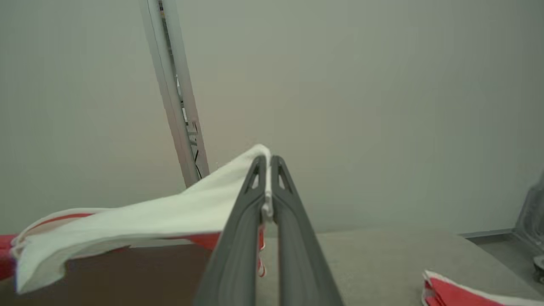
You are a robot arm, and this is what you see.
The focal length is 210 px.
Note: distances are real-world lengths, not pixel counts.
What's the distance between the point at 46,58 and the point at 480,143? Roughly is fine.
Approximately 1.09 metres
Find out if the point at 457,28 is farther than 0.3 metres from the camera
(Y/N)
Y
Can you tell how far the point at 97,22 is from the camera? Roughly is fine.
Approximately 0.45 metres
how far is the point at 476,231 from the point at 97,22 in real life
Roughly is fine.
Approximately 1.15 metres
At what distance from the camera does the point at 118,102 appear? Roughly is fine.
Approximately 0.49 metres
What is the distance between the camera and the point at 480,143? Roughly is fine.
Approximately 0.53 metres
